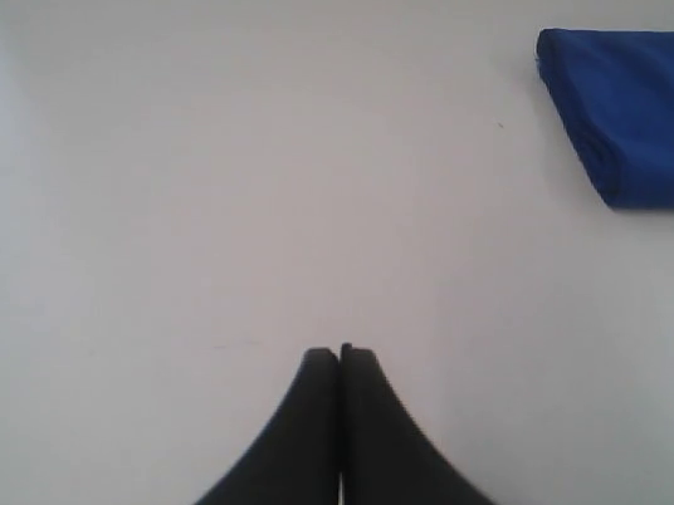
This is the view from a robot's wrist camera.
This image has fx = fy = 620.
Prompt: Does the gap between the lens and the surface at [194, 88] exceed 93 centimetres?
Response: No

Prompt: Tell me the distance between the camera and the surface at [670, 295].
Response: 29.9 centimetres

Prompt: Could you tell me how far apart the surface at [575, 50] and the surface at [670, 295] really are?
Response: 20.1 centimetres

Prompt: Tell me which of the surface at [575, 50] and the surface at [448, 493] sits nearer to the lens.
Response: The surface at [448, 493]

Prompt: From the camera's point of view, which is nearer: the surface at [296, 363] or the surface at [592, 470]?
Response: The surface at [592, 470]

